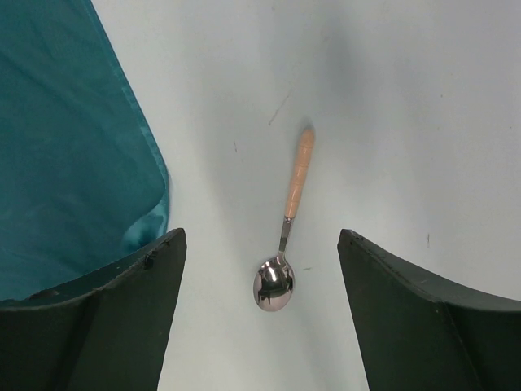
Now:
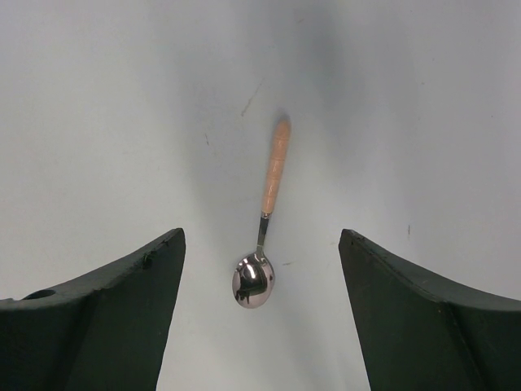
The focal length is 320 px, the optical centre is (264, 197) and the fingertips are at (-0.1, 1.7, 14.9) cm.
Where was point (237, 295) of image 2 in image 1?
[258, 296]
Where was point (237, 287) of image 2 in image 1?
[258, 288]
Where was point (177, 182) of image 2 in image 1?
[206, 186]
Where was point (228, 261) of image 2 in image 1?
[251, 263]
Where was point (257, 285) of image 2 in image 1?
[278, 288]
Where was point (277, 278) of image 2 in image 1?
[297, 283]
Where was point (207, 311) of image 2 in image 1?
[227, 313]
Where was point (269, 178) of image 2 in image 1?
[293, 184]
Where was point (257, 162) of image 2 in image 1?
[282, 168]
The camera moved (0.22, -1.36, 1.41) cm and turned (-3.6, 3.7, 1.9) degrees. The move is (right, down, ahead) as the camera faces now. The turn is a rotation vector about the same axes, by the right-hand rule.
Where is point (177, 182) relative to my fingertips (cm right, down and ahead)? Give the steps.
In image 1: (206, 186)
Lens distortion: small
With the camera's turn undone = (206, 186) rotated by (3.6, -3.7, -1.9) degrees = (183, 168)
Parallax in y = 168 - 182 = -14 px
Pixels from centre = 168 - 197 = -29 px
Depth = (focal length * move down - pixels from centre * move ahead) / parallax = (320 * (-1.36) - (-29) * 1.41) / (-14) = (-435.2 - (-40.89)) / (-14) = -394.31 / (-14) = 28.2 cm
Right of the camera = (x - centre x) * depth / focal length = (177 - 264) * 28.2 / 320 = -7.7 cm
Down from the camera = (y - centre y) * depth / focal length = (182 - 197) * 28.2 / 320 = -1.3 cm
Offset = (right, down, depth) - fingertips = (-7.7, -1.3, 28.2) - (-0.1, 1.7, 14.9) = (-7.6, -3.0, 13.3) cm
Would the fingertips close on that exact spot? no
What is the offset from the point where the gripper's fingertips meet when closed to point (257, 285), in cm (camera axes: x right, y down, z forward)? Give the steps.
In image 1: (278, 288)
Lens distortion: small
With the camera's turn undone = (278, 288) rotated by (3.6, -3.7, -1.9) degrees = (260, 266)
Parallax in y = 266 - 285 = -19 px
Pixels from centre = 266 - 197 = 69 px
Depth = (focal length * move down - pixels from centre * move ahead) / parallax = (320 * (-1.36) - 69 * 1.41) / (-19) = (-435.2 - 97.29) / (-19) = -532.49 / (-19) = 28.0 cm
Right of the camera = (x - centre x) * depth / focal length = (257 - 264) * 28.0 / 320 = -0.6 cm
Down from the camera = (y - centre y) * depth / focal length = (285 - 197) * 28.0 / 320 = 7.7 cm
Offset = (right, down, depth) - fingertips = (-0.6, 7.7, 28.0) - (-0.1, 1.7, 14.9) = (-0.5, 6.0, 13.1) cm
Would the fingertips close on that exact spot? no
